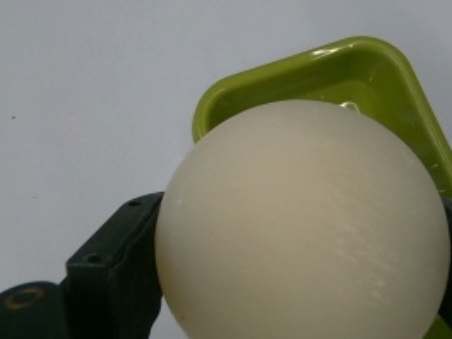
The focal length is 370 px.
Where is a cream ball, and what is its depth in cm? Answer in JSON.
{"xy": [303, 226], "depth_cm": 7.0}
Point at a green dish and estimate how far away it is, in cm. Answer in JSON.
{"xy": [353, 72], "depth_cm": 16.5}
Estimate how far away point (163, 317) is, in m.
0.17
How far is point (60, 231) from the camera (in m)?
0.18
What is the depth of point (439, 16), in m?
0.20
